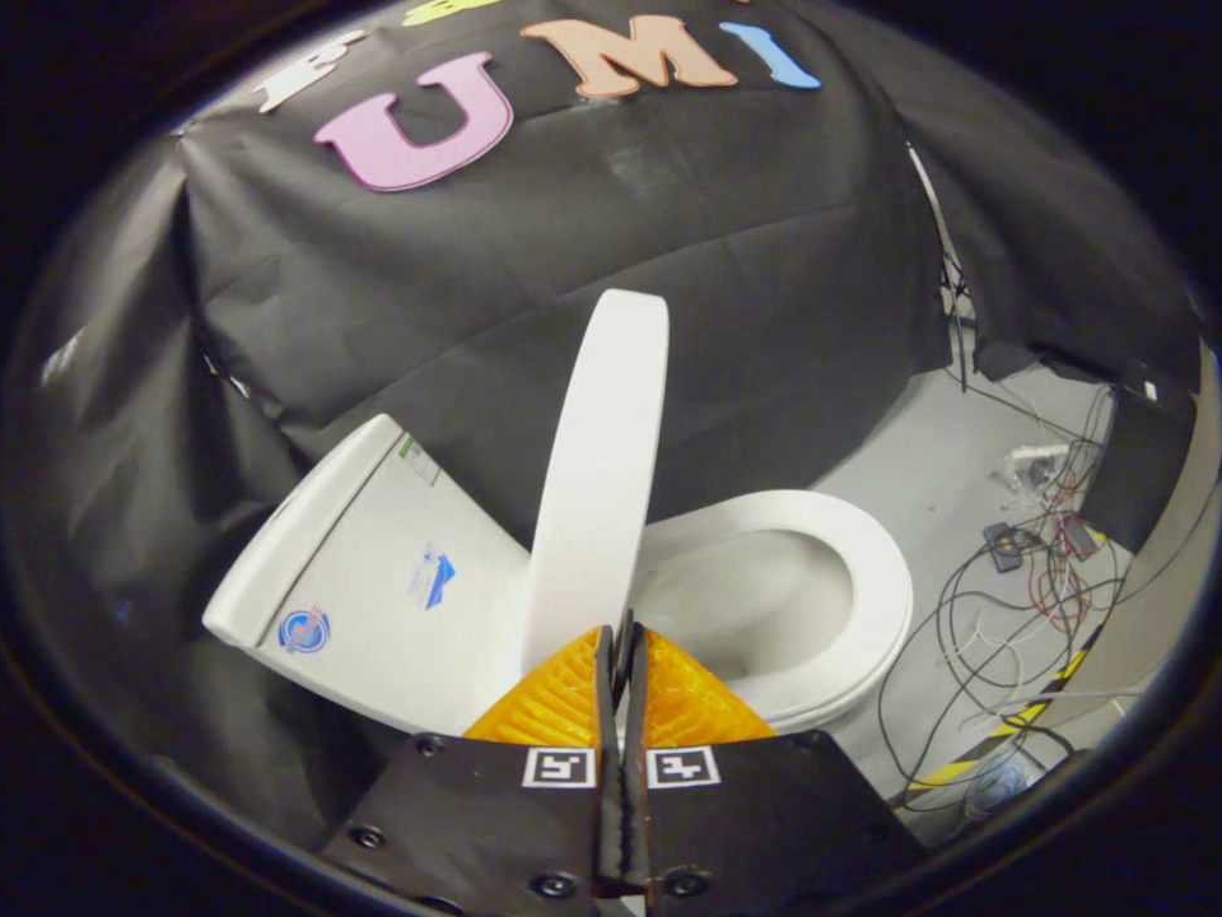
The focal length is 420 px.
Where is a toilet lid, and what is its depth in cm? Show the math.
Position in the image: (602, 456)
Edge pixels: (547, 475), (648, 495)
Apparent size = sqrt((648 - 547)^2 + (495 - 475)^2) = 103 px
Physical size: about 3.2 cm
Distance = focal length * physical size / apparent size = 420 * 3.2 / 103 = 13.0 cm
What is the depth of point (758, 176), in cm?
55.4
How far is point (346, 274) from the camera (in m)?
0.494
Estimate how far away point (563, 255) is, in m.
0.579
